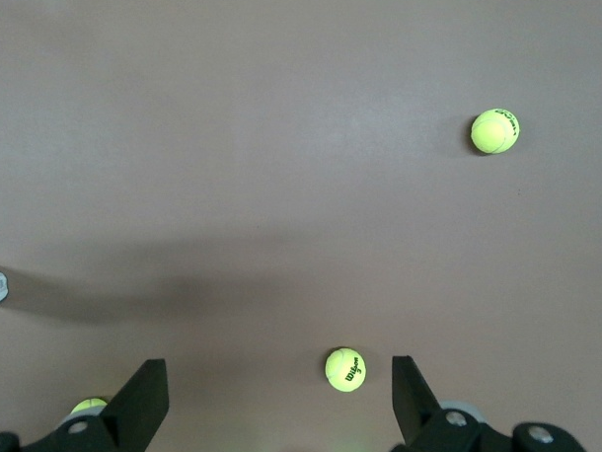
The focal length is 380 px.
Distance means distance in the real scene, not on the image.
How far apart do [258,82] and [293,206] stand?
210 millimetres

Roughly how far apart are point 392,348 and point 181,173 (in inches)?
18.75

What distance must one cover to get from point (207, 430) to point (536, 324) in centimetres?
62.4

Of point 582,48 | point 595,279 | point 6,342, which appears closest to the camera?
point 582,48

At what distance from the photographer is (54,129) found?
64.0cm

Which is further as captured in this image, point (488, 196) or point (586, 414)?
point (586, 414)

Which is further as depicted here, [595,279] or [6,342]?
[6,342]

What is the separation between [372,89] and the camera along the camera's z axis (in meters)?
0.61

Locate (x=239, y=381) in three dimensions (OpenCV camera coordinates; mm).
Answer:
(-112, 282, 695)

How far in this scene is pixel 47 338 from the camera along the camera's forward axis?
69.6cm

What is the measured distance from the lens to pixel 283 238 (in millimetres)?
653

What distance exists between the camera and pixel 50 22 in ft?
2.02

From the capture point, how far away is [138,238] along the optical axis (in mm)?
663

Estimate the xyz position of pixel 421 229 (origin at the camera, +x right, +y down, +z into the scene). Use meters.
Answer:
(0.204, 0.006, 0.641)

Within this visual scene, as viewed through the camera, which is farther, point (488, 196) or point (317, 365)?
point (317, 365)

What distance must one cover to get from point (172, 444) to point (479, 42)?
0.89m

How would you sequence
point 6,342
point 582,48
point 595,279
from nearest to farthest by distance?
point 582,48
point 595,279
point 6,342

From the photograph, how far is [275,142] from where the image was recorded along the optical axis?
24.81 inches

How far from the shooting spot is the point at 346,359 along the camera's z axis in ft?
2.07

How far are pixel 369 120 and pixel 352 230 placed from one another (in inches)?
7.17

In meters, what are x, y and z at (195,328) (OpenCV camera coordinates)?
(-0.187, 0.182, 0.683)

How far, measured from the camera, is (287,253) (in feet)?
2.15

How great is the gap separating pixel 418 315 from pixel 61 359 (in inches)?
25.70
